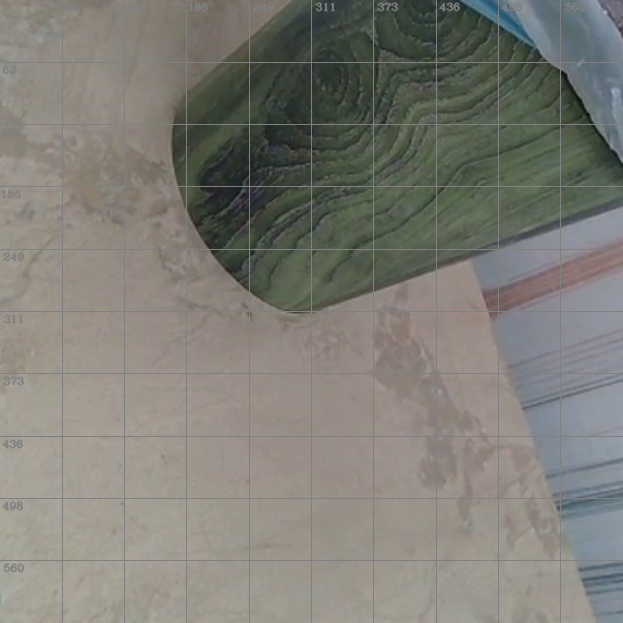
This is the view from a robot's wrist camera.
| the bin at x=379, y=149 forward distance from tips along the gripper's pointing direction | 28.6 cm. |
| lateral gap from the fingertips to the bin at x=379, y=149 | Right by 3.0 cm. |
